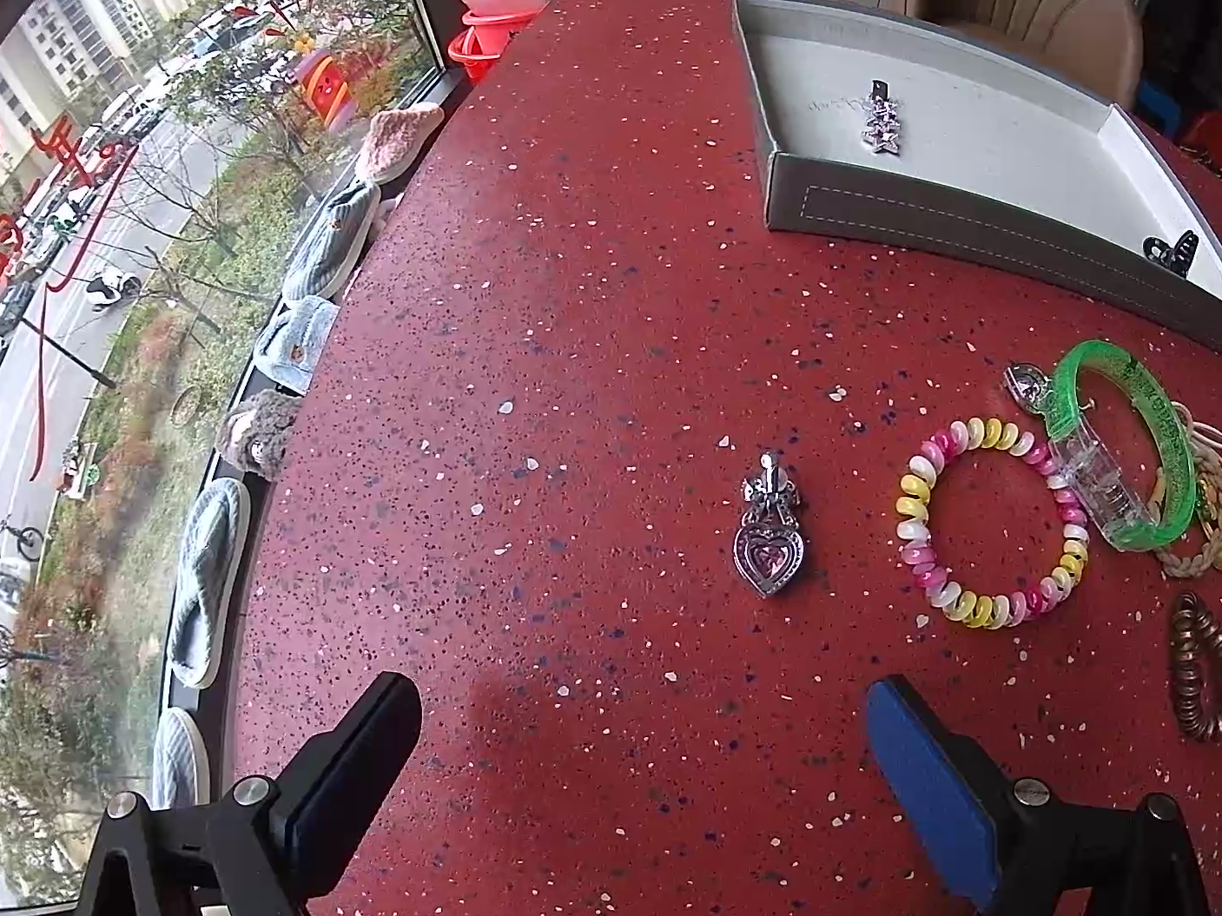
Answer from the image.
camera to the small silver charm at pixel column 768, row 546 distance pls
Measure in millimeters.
Approximately 134 mm.
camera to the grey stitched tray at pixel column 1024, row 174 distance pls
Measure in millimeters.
Approximately 179 mm.
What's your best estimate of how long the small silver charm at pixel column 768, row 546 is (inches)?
Approximately 1.4 in.
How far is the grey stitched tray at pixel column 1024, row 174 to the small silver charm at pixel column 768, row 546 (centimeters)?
Approximately 25.2 cm.
